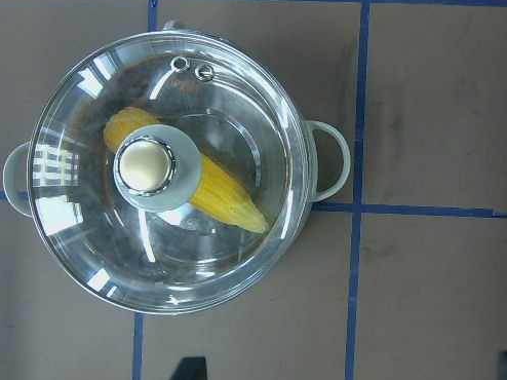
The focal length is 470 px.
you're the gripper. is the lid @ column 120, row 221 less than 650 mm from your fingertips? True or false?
True

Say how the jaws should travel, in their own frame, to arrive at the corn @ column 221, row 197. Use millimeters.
101 mm left, then 22 mm up, then 298 mm forward

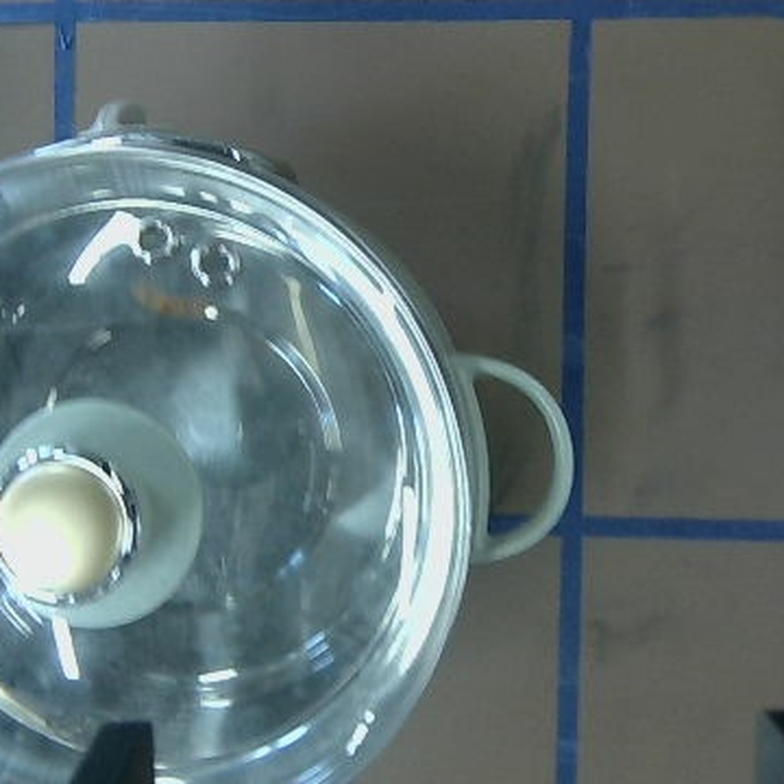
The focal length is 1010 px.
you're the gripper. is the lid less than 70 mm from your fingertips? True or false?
False

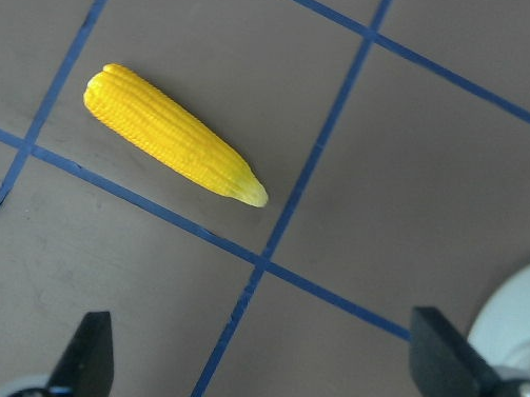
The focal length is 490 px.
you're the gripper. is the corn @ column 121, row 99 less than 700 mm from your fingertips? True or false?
True

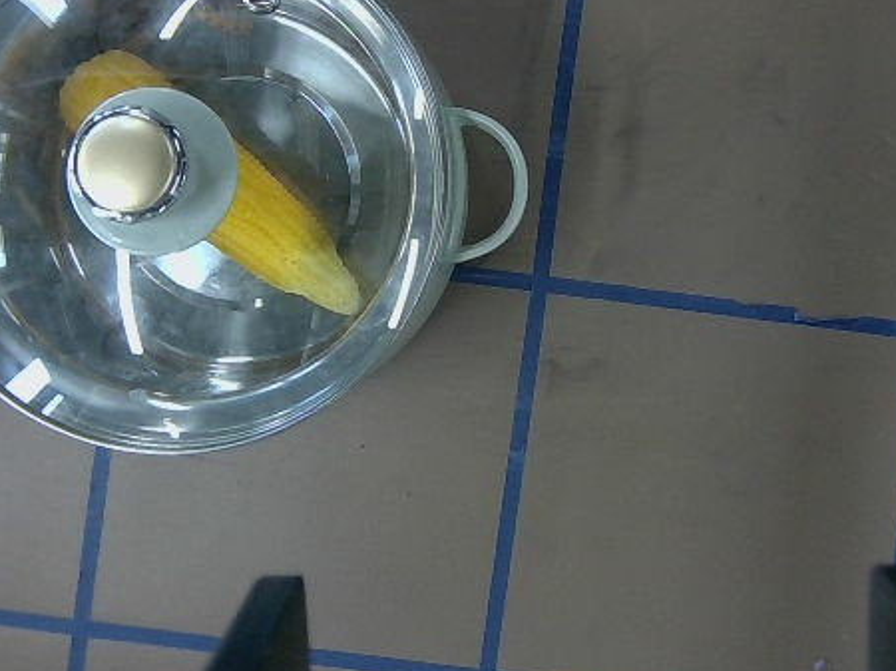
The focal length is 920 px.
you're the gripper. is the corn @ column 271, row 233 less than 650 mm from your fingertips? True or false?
True

